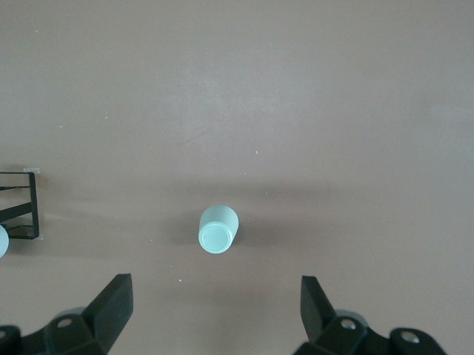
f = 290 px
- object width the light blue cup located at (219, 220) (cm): 6
